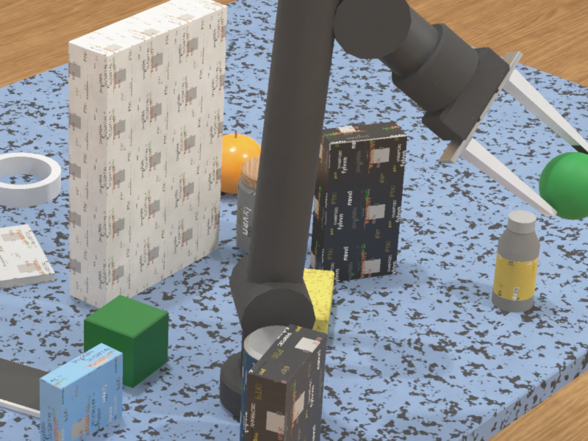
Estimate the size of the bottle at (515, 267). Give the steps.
True size ≈ 11.3 cm
Endpoints: (510, 311), (523, 210)
Apparent size = √((523 - 510)² + (311 - 210)²) = 102 px
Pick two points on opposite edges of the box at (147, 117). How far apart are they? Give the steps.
True size ≈ 30.7 cm
Endpoints: (147, 10), (147, 287)
Apparent size = 287 - 10 = 277 px
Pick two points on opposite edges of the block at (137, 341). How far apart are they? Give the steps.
True size ≈ 8.9 cm
Endpoints: (98, 309), (164, 363)
Apparent size = √((164 - 98)² + (363 - 309)²) = 85 px
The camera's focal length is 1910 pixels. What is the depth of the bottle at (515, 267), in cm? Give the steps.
Distance from the camera = focal length · true size / apparent size = 1910 · 11.3 / 102 = 211.6 cm
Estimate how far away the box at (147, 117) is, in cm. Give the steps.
Distance from the camera = focal length · true size / apparent size = 1910 · 30.7 / 277 = 211.7 cm
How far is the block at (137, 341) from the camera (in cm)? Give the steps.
Distance from the camera = focal length · true size / apparent size = 1910 · 8.9 / 85 = 200.0 cm
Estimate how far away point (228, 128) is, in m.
2.483
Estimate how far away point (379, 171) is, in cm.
209.1
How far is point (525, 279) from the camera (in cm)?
208.4
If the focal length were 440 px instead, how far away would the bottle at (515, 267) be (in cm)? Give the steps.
Distance from the camera = focal length · true size / apparent size = 440 · 11.3 / 102 = 48.7 cm
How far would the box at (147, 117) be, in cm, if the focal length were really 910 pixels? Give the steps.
Distance from the camera = focal length · true size / apparent size = 910 · 30.7 / 277 = 100.9 cm
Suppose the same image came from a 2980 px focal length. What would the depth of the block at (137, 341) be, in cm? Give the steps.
Distance from the camera = focal length · true size / apparent size = 2980 · 8.9 / 85 = 312.0 cm
